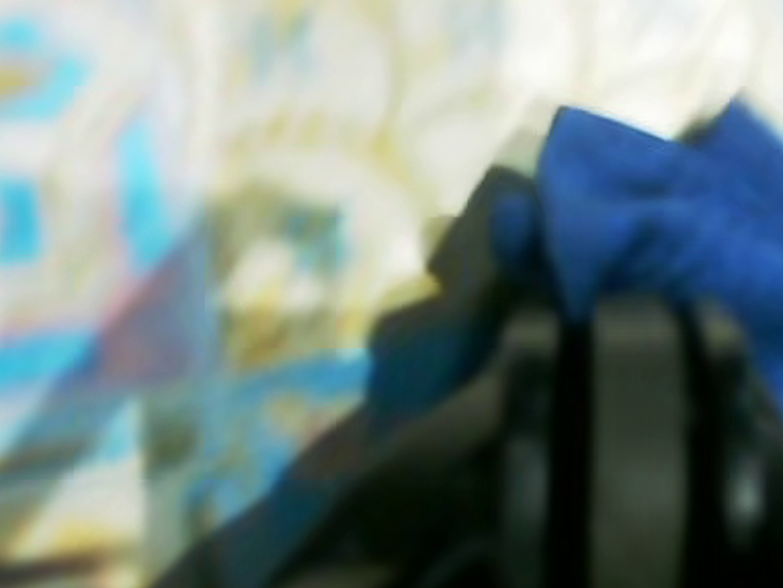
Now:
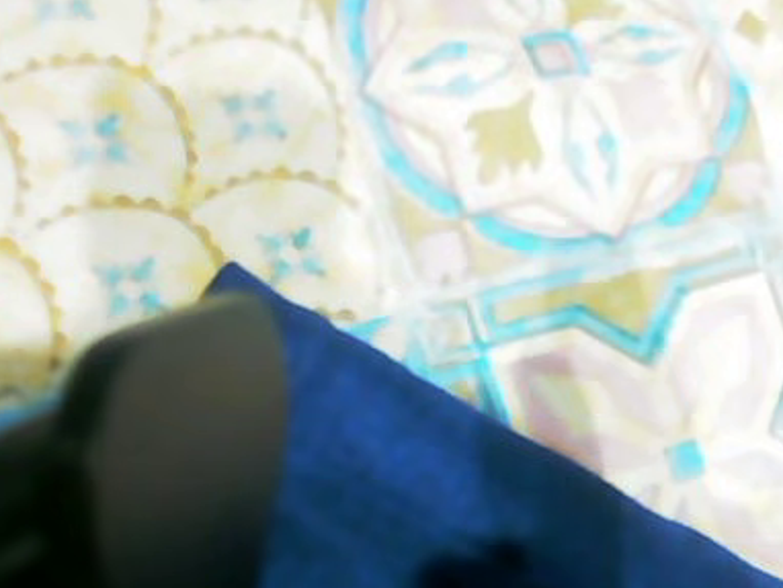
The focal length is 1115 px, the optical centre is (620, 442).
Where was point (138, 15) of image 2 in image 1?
out of view
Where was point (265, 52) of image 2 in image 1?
out of view
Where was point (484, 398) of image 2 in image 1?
out of view
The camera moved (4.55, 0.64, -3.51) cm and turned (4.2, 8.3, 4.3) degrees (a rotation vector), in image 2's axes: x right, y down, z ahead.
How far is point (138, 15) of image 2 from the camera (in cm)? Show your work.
Same point in image 1: out of view, so can't triangulate
Estimated depth ≈ 20.6 cm
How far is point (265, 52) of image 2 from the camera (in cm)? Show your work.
Same point in image 1: out of view, so can't triangulate
Estimated depth ≈ 21.3 cm
